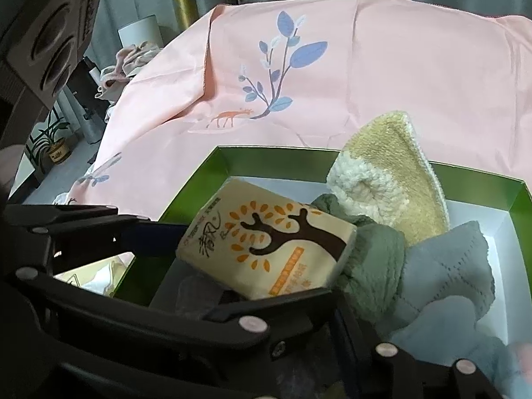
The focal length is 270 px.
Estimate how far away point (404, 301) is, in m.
0.125
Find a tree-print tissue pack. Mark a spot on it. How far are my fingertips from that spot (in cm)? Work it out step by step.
Where the fingertips would meet: at (289, 305), depth ≈ 12.9 cm
Tree-print tissue pack: at (262, 243), depth ≈ 12.0 cm
Forward = object depth - fingertip depth = 12.0 - 12.9 = -0.9 cm
Right of the fingertips ≈ -1.2 cm
Down from the fingertips ≈ -3.1 cm
Straight-line distance = √(forward² + right² + down²) = √((-0.9)² + (-1.2)² + (-3.1)²) = 3.4 cm
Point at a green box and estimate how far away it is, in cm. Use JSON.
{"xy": [467, 185], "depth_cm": 17.4}
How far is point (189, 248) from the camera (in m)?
0.125
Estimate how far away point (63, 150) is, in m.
1.487
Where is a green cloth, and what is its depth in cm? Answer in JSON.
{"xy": [372, 273], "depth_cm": 11.9}
